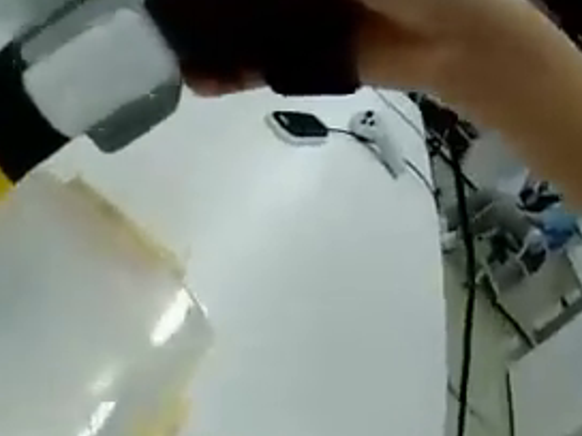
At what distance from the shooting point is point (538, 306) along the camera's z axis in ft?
8.760

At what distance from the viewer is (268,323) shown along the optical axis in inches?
12.25

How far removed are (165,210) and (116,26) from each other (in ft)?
0.825

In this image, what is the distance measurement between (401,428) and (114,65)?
0.335m

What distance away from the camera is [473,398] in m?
1.975

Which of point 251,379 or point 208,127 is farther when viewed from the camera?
point 208,127

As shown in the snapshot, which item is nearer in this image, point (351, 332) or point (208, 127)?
point (351, 332)

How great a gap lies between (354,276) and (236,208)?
0.134m

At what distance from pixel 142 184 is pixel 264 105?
29.7cm

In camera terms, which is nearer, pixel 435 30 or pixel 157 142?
pixel 435 30

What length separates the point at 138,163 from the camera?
1.113 feet

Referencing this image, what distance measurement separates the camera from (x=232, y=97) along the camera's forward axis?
54.3cm

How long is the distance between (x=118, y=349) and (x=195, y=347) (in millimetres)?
50

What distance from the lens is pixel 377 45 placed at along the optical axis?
5.37 inches

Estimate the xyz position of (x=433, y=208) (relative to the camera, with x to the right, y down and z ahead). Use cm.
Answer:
(24.9, -1.9, 75.9)

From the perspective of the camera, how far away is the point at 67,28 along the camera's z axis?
79 mm

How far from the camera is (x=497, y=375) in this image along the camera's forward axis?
2.302 metres

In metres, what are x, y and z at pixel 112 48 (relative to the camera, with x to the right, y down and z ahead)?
(-0.035, -0.035, 0.082)

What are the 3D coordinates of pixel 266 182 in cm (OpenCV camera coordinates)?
(-2.4, -3.5, 44.5)

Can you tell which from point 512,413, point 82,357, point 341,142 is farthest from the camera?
point 512,413

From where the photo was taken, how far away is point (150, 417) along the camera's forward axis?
20.7 centimetres

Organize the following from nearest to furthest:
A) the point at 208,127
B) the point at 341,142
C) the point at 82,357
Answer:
1. the point at 82,357
2. the point at 208,127
3. the point at 341,142

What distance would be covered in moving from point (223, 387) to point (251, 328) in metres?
0.056
